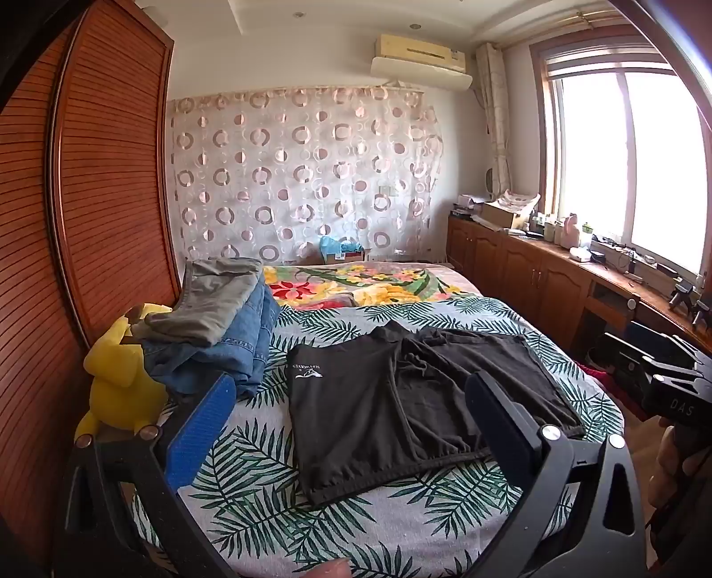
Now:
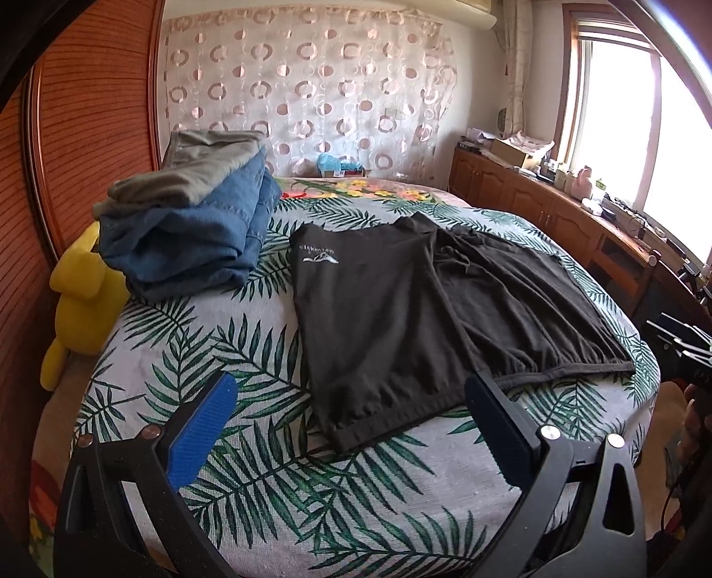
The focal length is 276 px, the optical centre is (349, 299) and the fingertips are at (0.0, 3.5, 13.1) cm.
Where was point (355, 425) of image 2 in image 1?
[324, 490]
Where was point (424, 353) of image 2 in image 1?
[376, 445]
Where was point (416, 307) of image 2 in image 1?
[376, 410]
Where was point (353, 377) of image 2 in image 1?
[324, 462]
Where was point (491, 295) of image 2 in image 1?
[443, 391]
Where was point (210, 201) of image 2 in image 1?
[225, 338]
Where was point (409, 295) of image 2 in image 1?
[372, 400]
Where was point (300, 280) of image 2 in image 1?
[293, 394]
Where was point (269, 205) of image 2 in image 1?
[269, 327]
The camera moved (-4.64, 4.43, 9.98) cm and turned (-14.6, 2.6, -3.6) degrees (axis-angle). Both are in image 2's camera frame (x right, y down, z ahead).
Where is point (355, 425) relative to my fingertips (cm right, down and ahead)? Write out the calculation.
Same point in image 1: (324, 490)
Lens distortion: too large to triangulate
Depth by eye ≈ 14.7 cm
Right of the camera ≈ 0.4 cm
Down from the camera ≈ 7.2 cm
Offset = (right, down, depth) - fingertips = (0.4, 7.2, 14.7) - (0.0, 3.5, 13.1) = (0.4, 3.7, 1.6) cm
Is that point where the fingertips would close? no
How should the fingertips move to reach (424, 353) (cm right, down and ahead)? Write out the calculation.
Same point in image 1: (376, 445)
Lens distortion: large, but it mostly cancels out here
Corrected for the turn = (376, 445) rotated by (14.6, -2.6, 3.6) degrees = (355, 365)
Shift in x = 355 - 424 = -69 px
Pixels from centre = 355 - 349 = 6 px
Depth = (focal length * move right - pixels from centre * move ahead) / shift = (276 * (-4.64) - 6 * 9.98) / (-69) = (-1280.64 - 59.88) / (-69) = -1340.52 / (-69) = 19.4 cm
Right of the camera ≈ 5.5 cm
Down from the camera ≈ 4.0 cm
Offset = (right, down, depth) - fingertips = (5.5, 4.0, 19.4) - (0.0, 3.5, 13.1) = (5.5, 0.5, 6.3) cm
Is that point where the fingertips would close? no
